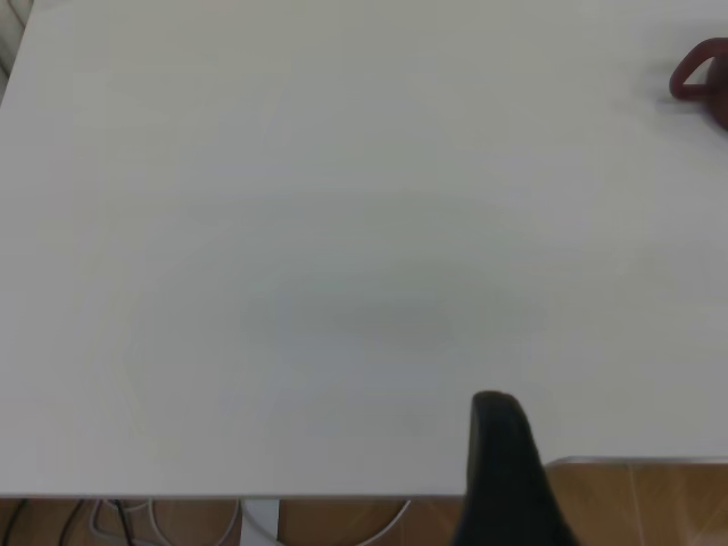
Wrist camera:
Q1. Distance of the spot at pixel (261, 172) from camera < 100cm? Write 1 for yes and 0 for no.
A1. 1

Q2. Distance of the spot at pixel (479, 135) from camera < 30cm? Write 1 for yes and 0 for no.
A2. 0

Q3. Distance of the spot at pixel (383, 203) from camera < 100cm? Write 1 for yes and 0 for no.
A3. 1

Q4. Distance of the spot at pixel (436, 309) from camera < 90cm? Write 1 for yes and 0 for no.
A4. 1

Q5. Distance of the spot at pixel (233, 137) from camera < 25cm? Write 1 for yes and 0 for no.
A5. 0

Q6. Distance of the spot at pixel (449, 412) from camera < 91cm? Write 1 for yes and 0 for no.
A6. 1

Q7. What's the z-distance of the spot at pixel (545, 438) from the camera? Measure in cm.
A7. The distance from the camera to the spot at pixel (545, 438) is 47cm.

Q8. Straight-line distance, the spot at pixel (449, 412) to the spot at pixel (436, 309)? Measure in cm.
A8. Going straight from the spot at pixel (449, 412) to the spot at pixel (436, 309) covers 8cm.

